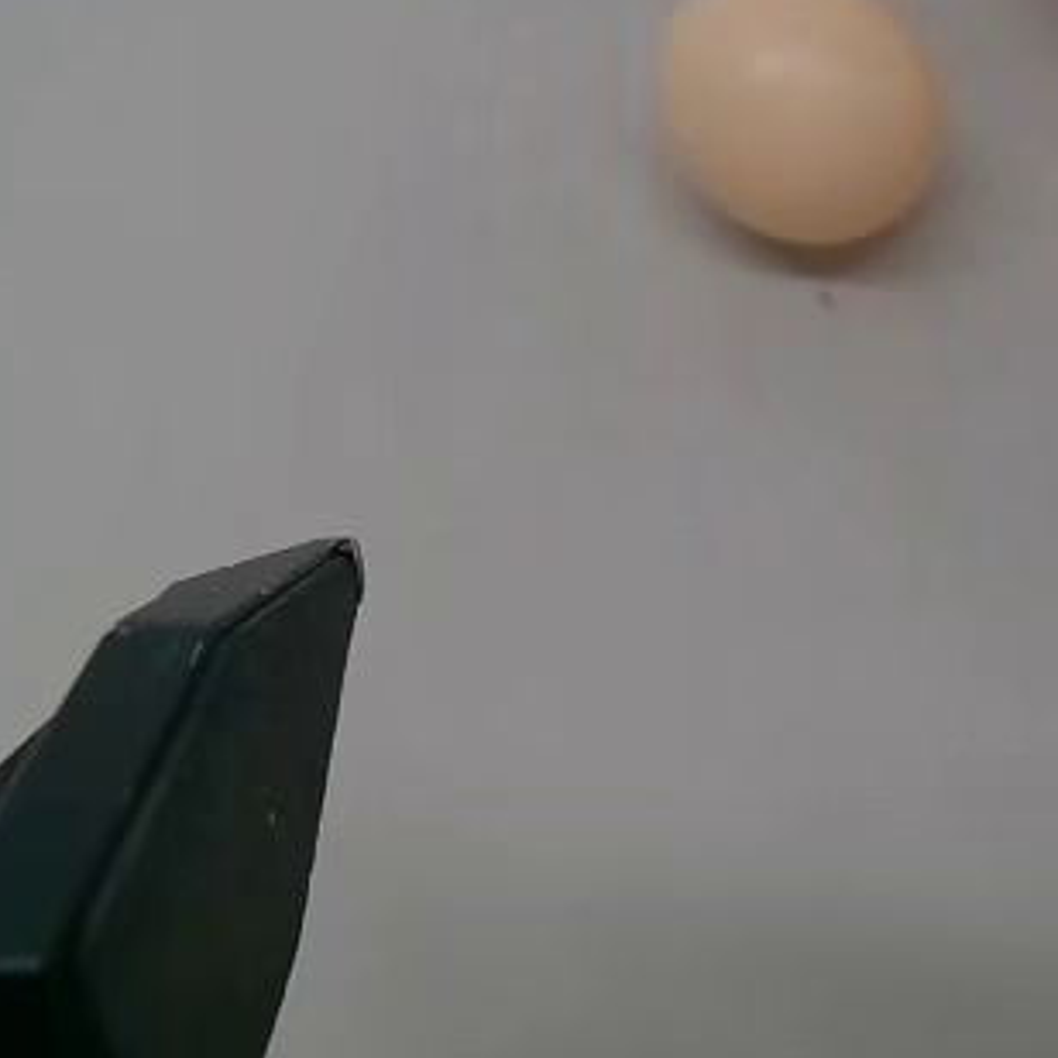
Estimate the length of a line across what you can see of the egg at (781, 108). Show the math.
True size ≈ 4.2 cm
Edge pixels: (657, 108), (946, 108)
Size in pixels = 946 - 657 = 289 px
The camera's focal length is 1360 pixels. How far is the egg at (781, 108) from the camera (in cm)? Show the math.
Depth = focal length · true size / size in pixels = 1360 · 4.2 / 289 = 19.8 cm
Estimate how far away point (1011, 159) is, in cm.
21.8
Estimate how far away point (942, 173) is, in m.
0.217
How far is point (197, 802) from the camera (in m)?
0.069
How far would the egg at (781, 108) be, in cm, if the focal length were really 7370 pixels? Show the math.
Depth = focal length · true size / size in pixels = 7370 · 4.2 / 289 = 107.1 cm
